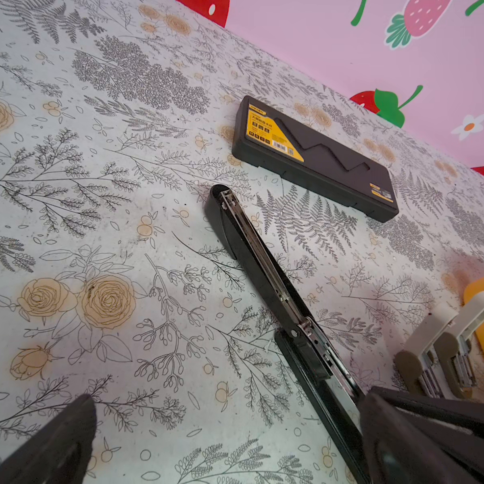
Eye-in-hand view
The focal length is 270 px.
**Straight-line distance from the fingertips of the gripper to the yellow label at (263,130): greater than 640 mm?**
No

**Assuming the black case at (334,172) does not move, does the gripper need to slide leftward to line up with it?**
No

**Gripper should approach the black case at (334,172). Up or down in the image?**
Up

